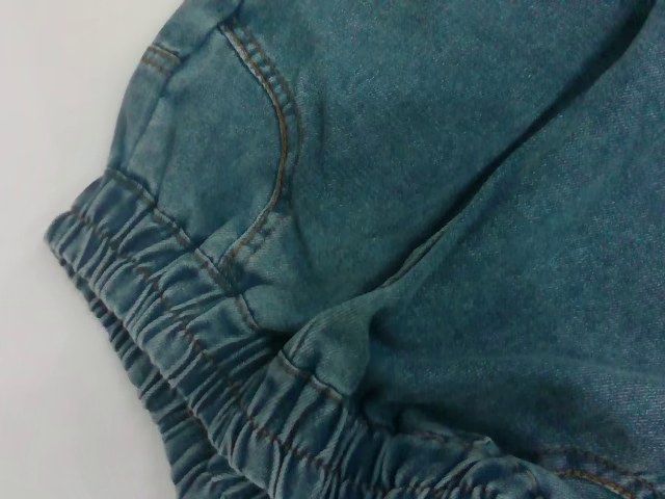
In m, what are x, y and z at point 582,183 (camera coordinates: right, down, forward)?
(0.097, -0.026, 0.240)

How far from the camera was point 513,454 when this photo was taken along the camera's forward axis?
235mm

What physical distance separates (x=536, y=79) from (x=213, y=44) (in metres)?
0.137

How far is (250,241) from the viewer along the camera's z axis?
0.261 metres

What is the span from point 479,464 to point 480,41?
168 millimetres

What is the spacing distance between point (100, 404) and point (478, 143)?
0.614 feet

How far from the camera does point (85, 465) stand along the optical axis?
0.257 meters

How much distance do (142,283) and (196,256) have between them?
2.4 cm

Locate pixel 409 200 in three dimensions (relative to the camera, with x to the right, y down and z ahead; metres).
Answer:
(0.034, -0.022, 0.257)

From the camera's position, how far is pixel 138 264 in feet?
0.847

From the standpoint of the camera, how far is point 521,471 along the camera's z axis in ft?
0.715

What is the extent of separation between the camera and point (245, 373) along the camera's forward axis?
246mm

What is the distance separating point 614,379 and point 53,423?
220mm

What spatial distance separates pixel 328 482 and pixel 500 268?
10.3 centimetres

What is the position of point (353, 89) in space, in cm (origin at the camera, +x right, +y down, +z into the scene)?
(1.2, -6.9, 26.7)

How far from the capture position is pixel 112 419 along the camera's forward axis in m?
0.259

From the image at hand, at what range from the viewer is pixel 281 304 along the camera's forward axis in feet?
0.826

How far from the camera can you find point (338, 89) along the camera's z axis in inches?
10.55
